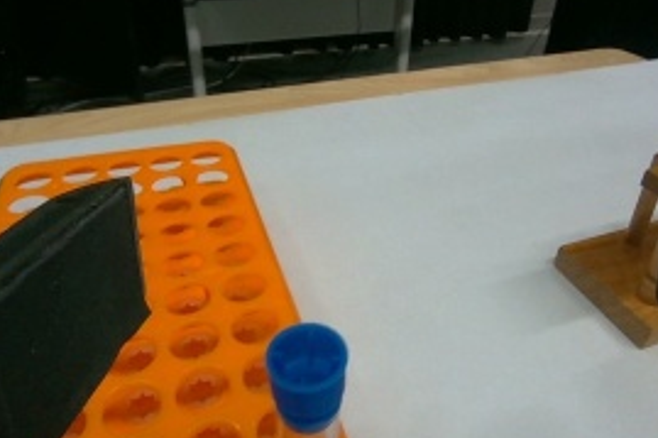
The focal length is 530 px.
[request] Which vertical direction in the frame gets the orange rack @ (179, 414) over to the wooden rack @ (607, 263)?
A) up
B) down
[reply] A
[request] Hey, can you tell me if the blue cap @ (309, 356) is narrower than 3 cm?
A) Yes
B) No
[reply] A
[request] in this photo, which way does the blue cap @ (309, 356) have to slide to end up at the orange rack @ (179, 414): right or left?
A) left
B) right
[reply] A
